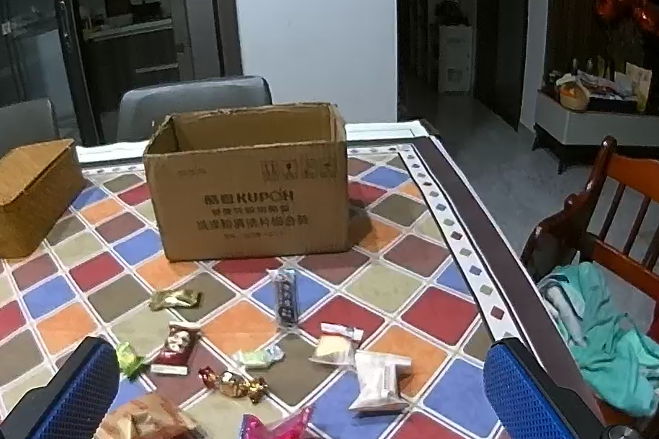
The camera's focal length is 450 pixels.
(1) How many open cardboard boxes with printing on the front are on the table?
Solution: One
(2) At what distance from the camera does the tan packet at 145,428 appear, in millimetres? A rough figure will do. Reply in plain English.
Solution: 308 mm.
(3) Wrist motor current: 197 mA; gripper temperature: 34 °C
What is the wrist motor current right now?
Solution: 197 mA
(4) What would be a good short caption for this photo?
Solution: Wrapped snacks and a cardboard box on a table
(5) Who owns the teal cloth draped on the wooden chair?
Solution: The photo can't tell us who owns the teal cloth.
(6) For my lab report, what is the width of the box at 248,186, in millimetres? A rough figure will do. Reply in plain English.
Solution: roughly 229 mm
